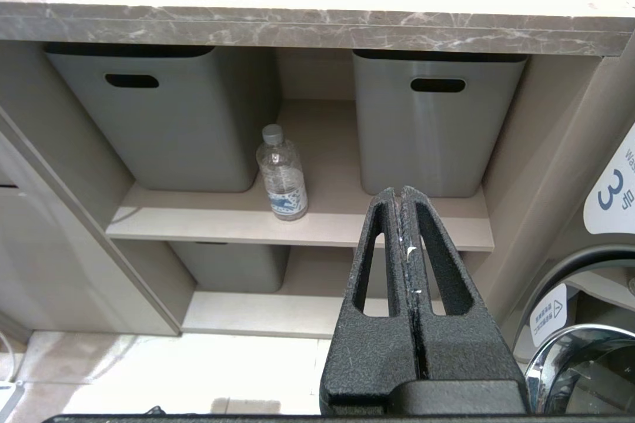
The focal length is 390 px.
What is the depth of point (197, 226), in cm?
72.9
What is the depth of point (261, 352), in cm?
101.7
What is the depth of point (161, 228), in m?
0.724
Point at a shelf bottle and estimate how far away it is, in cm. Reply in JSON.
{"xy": [281, 173], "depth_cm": 65.0}
